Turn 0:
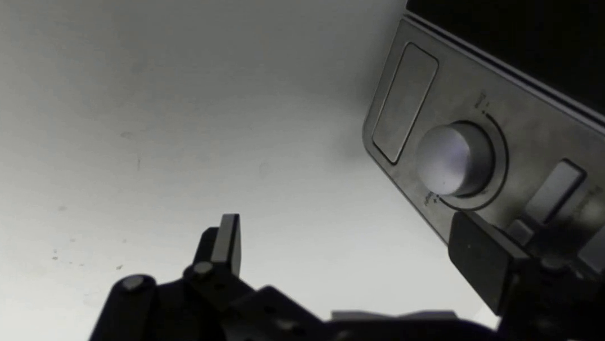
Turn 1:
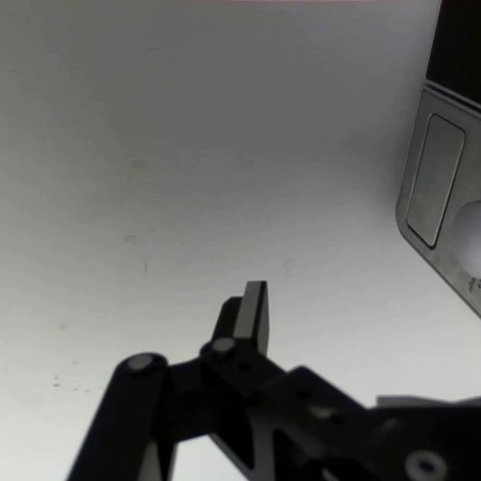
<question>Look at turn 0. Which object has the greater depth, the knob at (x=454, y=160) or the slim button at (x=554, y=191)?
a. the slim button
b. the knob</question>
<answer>b</answer>
